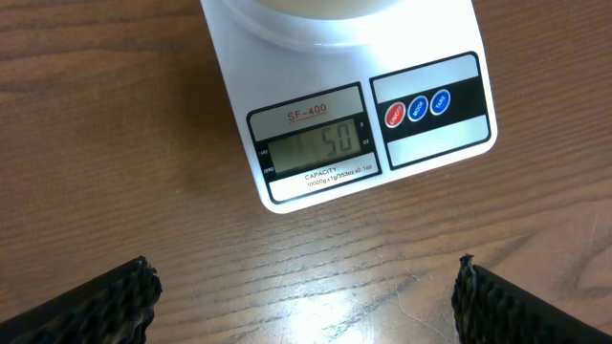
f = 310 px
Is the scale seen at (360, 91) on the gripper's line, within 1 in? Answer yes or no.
no

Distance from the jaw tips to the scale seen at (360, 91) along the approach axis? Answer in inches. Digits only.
4.3

